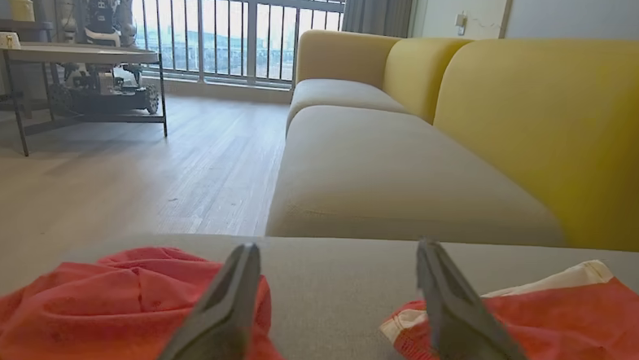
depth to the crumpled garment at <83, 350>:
23 centimeters.
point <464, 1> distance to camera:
238 centimeters.
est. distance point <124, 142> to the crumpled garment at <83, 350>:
223 centimeters.
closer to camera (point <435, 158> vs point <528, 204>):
Point <528, 204>.
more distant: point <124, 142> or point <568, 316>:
Point <124, 142>.
